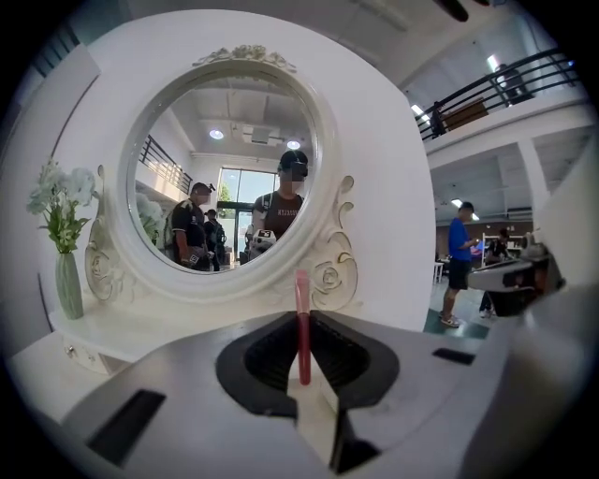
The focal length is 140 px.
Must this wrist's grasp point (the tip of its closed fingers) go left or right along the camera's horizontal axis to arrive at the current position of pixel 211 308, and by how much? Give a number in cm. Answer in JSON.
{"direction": "left", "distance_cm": 17.6}

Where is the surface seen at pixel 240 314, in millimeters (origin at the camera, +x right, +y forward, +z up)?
(-119, 237, -144)

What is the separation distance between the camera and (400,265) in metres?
0.427

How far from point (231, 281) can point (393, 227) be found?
480 millimetres

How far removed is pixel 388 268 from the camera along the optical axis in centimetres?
40.7

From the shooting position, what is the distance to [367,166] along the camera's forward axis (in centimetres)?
38.5

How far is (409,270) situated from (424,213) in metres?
0.273

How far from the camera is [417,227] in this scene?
47.4cm

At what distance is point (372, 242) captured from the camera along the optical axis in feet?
1.263

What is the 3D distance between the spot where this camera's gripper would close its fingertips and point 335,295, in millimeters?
206

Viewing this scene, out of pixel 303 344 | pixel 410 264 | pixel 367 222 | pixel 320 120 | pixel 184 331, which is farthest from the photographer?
pixel 410 264

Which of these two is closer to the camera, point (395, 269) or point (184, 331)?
point (184, 331)

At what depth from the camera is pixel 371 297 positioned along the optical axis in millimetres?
381

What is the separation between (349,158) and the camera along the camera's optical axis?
0.363 meters

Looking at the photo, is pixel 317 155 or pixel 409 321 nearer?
pixel 317 155

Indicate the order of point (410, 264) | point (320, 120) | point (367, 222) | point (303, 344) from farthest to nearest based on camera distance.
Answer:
point (410, 264), point (367, 222), point (320, 120), point (303, 344)

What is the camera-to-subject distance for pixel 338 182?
284 millimetres

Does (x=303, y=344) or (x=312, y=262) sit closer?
(x=303, y=344)

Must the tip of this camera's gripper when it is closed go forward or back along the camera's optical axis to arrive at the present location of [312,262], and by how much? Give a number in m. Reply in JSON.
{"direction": "forward", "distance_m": 0.167}

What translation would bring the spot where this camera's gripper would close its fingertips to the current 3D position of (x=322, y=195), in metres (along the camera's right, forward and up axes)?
(0.032, 0.163, 0.143)

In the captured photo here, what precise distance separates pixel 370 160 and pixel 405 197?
20.7 cm

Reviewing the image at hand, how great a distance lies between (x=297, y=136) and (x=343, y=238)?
0.878ft

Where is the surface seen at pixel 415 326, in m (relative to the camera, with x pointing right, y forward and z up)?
(0.517, 0.481, -0.397)

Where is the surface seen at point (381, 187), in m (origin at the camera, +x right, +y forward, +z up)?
(0.254, 0.402, 0.168)

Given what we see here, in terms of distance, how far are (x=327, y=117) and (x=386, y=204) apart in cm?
30.9

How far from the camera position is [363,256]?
1.230 feet

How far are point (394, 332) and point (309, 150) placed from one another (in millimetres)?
346
